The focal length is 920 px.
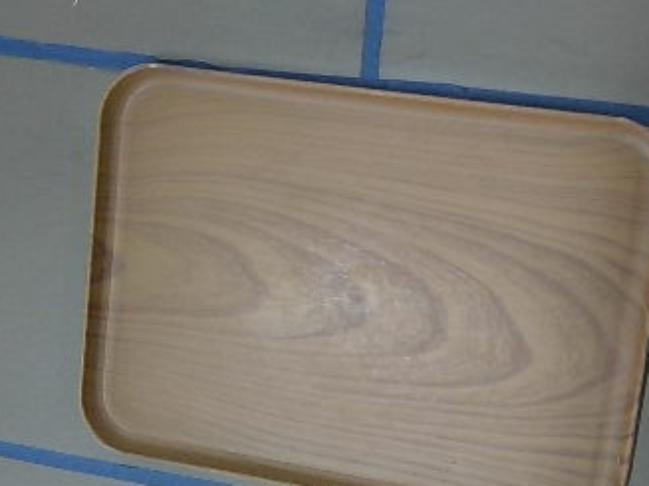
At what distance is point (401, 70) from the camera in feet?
1.599

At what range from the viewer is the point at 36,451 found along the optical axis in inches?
22.29

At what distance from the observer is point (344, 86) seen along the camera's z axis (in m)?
0.496

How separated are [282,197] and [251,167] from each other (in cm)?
2.4

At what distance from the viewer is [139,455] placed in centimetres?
54.7

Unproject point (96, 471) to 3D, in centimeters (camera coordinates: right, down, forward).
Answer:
(-13.6, 13.7, 55.7)

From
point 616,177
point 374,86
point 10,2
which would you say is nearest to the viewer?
point 616,177

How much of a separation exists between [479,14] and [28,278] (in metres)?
0.299

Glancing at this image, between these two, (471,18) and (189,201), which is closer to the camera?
(471,18)

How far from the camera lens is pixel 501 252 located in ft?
1.581

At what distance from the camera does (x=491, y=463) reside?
495 millimetres

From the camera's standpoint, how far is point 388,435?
20.02 inches

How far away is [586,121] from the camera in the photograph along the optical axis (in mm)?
463

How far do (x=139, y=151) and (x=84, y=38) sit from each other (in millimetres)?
70

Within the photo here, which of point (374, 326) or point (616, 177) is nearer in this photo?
point (616, 177)

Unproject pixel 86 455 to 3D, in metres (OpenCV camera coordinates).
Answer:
(-0.142, 0.127, 0.557)

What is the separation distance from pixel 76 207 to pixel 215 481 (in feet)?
0.583

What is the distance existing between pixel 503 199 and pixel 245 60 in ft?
0.520

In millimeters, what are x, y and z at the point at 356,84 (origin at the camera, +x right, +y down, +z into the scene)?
(17, -84, 494)

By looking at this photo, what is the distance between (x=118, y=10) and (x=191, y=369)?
20.5 cm

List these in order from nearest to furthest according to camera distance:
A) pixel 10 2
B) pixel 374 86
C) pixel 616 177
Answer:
pixel 616 177
pixel 374 86
pixel 10 2

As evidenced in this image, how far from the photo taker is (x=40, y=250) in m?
0.550

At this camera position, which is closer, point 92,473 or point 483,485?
point 483,485
